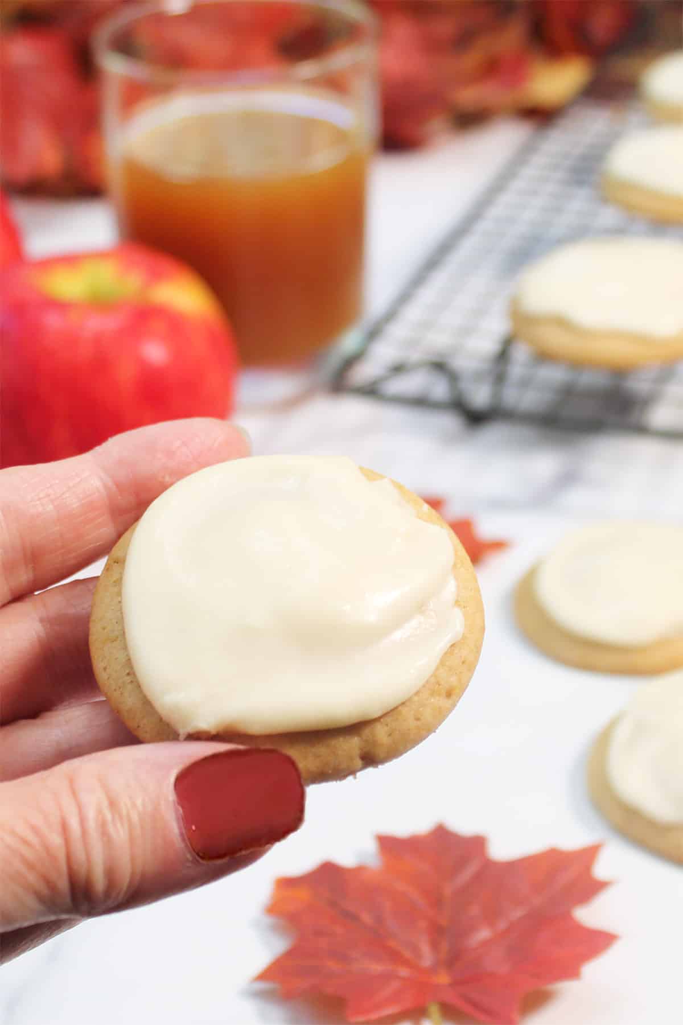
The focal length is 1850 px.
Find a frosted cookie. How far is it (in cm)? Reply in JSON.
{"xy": [287, 613], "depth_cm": 26.9}
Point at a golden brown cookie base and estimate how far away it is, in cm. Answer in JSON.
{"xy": [300, 744], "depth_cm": 27.0}
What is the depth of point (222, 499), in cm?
29.1
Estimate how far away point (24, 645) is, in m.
0.32
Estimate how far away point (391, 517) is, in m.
0.29
